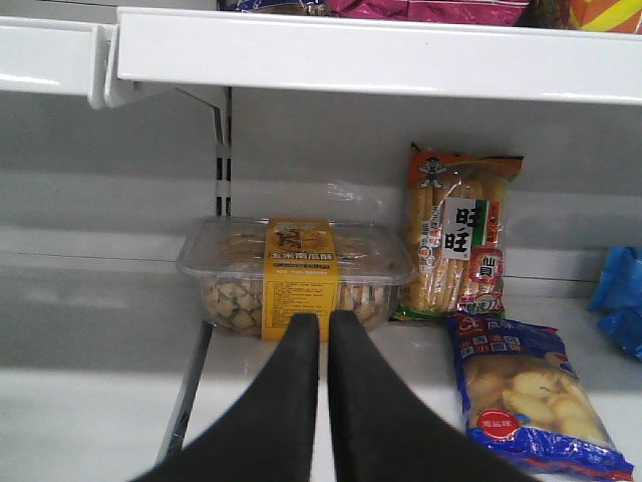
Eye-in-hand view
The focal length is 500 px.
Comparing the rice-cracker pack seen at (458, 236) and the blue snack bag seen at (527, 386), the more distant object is the rice-cracker pack.
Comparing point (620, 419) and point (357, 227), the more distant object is point (357, 227).
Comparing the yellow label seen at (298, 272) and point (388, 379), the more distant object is the yellow label seen at (298, 272).
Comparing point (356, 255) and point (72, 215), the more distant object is point (72, 215).
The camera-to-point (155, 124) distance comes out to 22.6 inches.
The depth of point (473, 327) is 20.1 inches.
